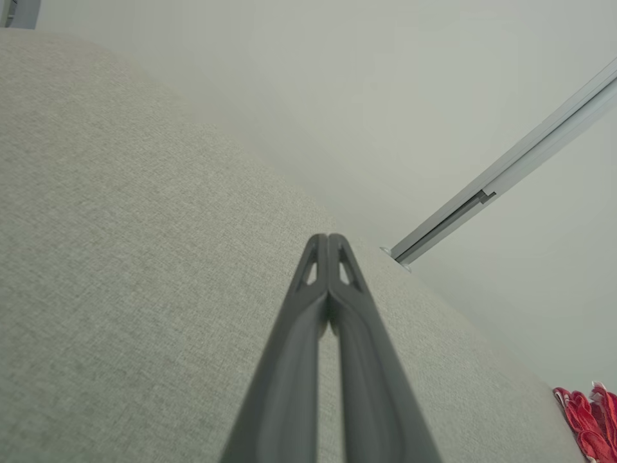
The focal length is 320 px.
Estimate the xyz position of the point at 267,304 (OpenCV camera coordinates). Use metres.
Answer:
(-0.031, 0.055, 0.245)

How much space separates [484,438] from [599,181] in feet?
1.982

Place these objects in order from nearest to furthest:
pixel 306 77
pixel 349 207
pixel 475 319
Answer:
pixel 306 77
pixel 349 207
pixel 475 319

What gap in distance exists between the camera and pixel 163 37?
26.05 inches

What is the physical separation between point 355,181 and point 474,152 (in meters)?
0.258

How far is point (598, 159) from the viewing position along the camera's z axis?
56.6 centimetres

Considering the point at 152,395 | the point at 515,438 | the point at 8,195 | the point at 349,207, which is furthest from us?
the point at 349,207

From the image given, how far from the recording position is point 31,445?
131 millimetres

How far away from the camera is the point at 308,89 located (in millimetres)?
642

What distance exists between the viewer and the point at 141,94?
35.6 cm

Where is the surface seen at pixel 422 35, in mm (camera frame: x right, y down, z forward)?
(209, -361, 546)

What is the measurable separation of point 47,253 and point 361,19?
604 millimetres

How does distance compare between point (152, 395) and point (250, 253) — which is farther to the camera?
point (250, 253)

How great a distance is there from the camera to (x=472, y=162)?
0.630 metres

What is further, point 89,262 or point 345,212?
point 345,212

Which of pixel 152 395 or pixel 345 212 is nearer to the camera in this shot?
pixel 152 395

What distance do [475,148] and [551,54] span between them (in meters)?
0.204

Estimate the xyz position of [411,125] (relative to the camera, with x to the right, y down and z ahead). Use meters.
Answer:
(0.211, -0.220, 0.625)

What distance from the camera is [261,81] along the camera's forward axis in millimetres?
656

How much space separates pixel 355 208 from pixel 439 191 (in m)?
0.195

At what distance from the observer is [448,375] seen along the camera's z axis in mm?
322

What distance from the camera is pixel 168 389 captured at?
17.2cm

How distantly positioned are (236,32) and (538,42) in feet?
1.870
